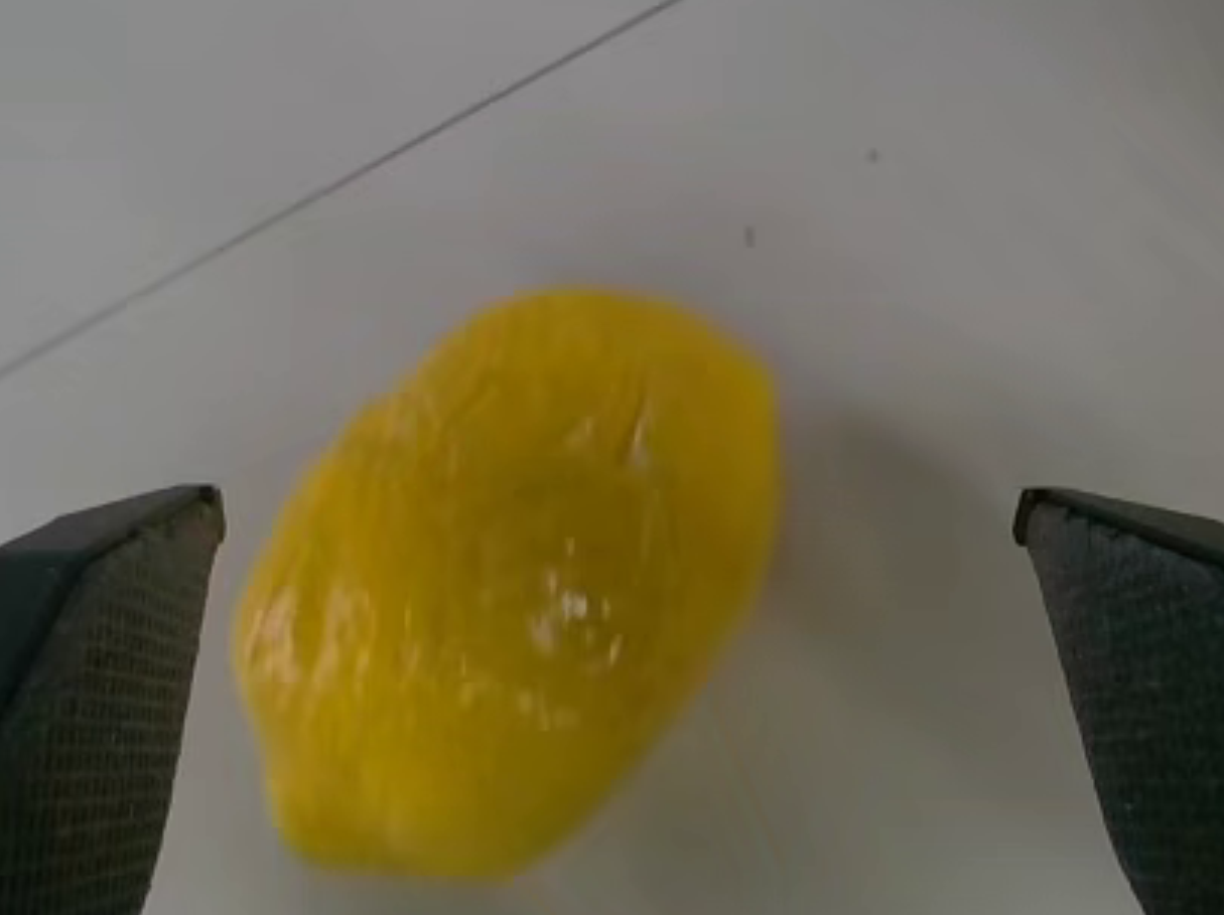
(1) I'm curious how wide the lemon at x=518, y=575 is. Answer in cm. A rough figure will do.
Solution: I'd estimate 5 cm.
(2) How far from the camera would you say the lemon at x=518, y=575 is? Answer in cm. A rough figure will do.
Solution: Maybe 12 cm.
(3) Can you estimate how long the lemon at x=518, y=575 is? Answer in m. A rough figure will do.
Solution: About 0.07 m, I think.
